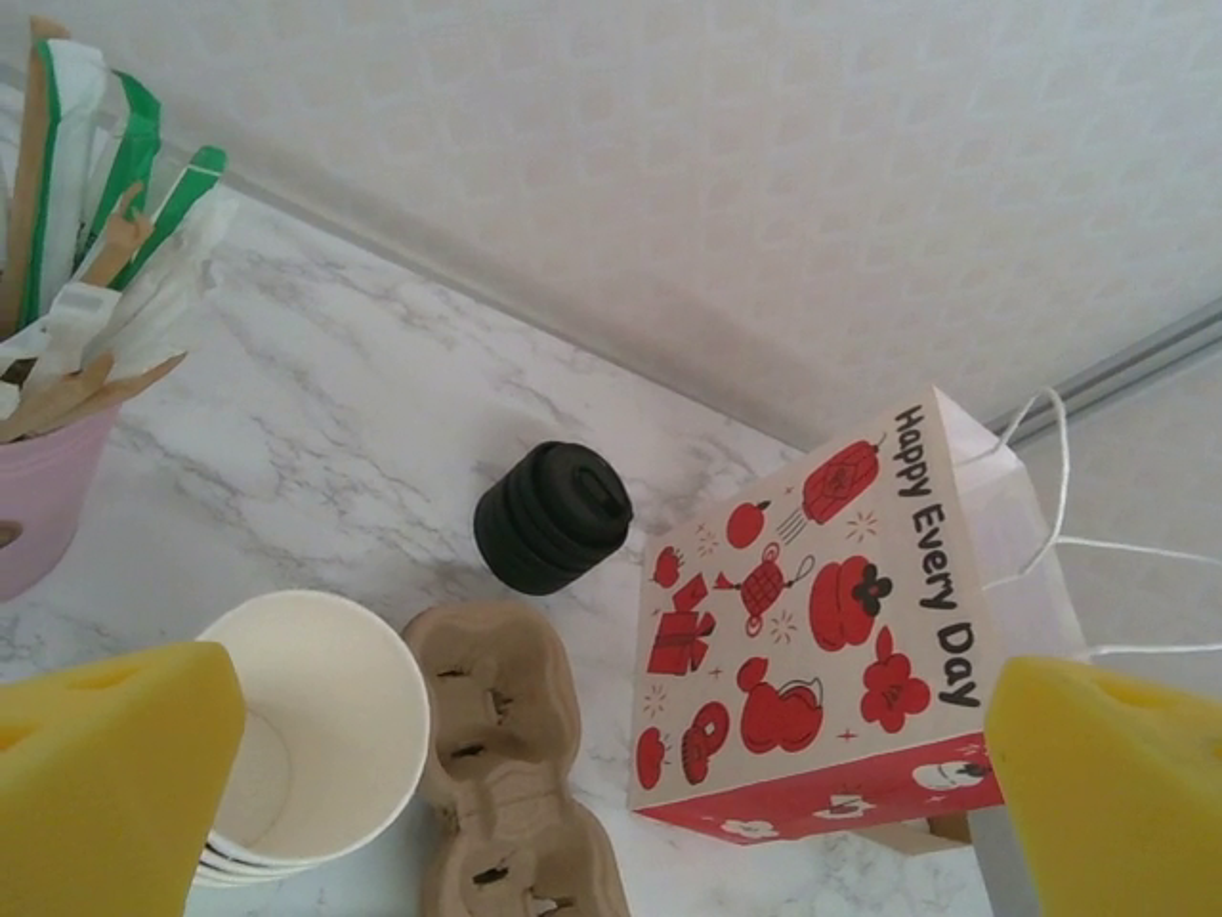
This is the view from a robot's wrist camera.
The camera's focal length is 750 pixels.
3D dist the takeout cup near [333, 749] to the red-printed paper bag near [825, 648]: 10.5 in
object width the red-printed paper bag: 11.2 in
the red-printed paper bag camera distance: 16.7 in
measured depth of the takeout cup near [333, 749]: 11.8 in
